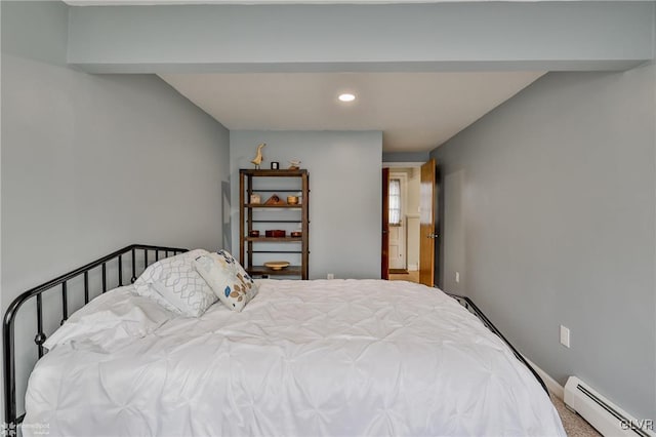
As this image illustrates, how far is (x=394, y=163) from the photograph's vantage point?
17.6 ft

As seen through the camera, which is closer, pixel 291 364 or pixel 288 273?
pixel 291 364

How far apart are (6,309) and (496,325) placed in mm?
3619

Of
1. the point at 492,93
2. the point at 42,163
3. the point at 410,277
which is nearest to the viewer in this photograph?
the point at 42,163

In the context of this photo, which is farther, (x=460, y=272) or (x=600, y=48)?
(x=460, y=272)

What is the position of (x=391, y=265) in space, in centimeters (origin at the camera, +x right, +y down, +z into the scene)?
(146, 108, 725)

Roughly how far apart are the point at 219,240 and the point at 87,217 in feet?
6.51

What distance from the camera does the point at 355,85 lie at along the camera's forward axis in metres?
2.63

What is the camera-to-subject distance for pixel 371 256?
13.6 feet

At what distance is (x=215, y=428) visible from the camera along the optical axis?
1256 millimetres

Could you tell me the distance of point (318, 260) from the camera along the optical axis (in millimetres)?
4141

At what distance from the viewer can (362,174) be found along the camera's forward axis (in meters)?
4.11

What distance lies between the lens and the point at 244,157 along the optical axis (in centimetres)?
410

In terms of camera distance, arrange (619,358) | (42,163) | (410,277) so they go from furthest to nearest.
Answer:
(410,277), (619,358), (42,163)

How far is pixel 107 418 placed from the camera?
4.23 ft

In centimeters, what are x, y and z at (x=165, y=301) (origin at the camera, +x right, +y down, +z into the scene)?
(-93, 47, 179)

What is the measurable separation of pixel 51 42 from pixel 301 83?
1552 millimetres

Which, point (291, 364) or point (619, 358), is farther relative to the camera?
point (619, 358)

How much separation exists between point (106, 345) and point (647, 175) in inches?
110

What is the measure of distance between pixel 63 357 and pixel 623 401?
9.53ft

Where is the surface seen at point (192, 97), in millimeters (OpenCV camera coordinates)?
(-1265, -1122, 2916)

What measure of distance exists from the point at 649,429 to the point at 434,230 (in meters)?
3.14

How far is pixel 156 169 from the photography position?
8.03 feet
